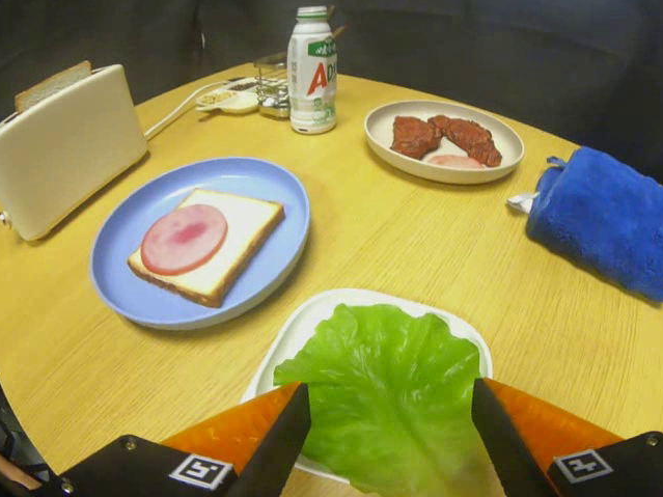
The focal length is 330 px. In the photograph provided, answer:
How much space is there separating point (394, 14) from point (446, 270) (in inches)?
25.11

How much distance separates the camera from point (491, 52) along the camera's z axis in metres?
0.466

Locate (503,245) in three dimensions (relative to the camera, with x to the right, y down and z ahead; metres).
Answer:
(0.148, -0.003, 0.262)

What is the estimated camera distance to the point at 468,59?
50.4cm

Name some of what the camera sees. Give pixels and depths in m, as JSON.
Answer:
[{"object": "bread", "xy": [243, 229], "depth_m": 0.263}, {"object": "white tray", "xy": [295, 338], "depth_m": 0.211}, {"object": "blue plate", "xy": [129, 281], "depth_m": 0.242}, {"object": "leafy greens", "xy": [388, 395], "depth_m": 0.156}]

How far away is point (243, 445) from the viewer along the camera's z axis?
88mm

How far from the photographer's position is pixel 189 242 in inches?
9.90

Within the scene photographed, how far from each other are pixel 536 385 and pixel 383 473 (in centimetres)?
11.9

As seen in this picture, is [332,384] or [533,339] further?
[533,339]

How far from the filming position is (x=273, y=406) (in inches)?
4.74

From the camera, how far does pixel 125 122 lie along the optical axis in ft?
1.119

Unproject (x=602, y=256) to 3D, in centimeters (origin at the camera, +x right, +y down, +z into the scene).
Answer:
(22.5, 0.9, 21.3)

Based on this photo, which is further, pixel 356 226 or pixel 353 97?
pixel 353 97

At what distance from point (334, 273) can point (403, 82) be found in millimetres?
583

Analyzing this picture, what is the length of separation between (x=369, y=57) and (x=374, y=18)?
112mm

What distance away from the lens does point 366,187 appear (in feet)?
1.110

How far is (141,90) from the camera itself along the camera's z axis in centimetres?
80.6

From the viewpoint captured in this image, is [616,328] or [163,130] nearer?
[616,328]
